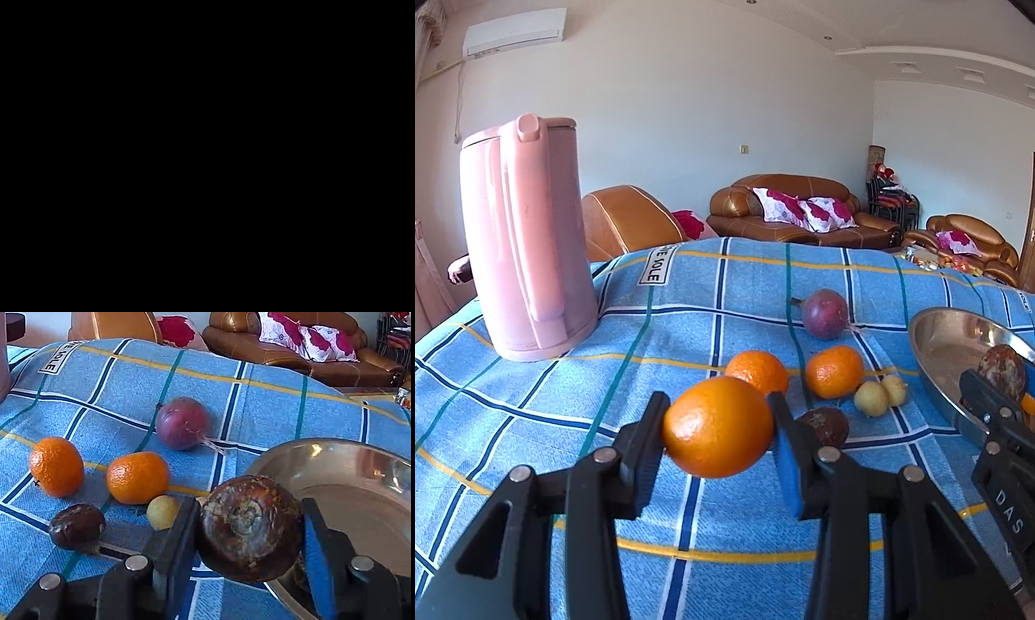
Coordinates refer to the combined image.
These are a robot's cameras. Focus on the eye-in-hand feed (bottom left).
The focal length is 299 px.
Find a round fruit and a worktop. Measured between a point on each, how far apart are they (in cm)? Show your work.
Round fruit: pixel (181, 424), depth ≈ 26.9 cm
Worktop: pixel (243, 396), depth ≈ 33.6 cm
Gap across the image ≈ 6.5 cm
Depth gap = 33.6 - 26.9 = 6.7 cm
Straight-line distance = sqrt(gap across the image^2 + depth gap^2) = sqrt(6.5^2 + 6.7^2) = 9.3 cm
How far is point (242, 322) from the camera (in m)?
2.371
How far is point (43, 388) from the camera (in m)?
0.298
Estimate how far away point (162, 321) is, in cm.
184.6
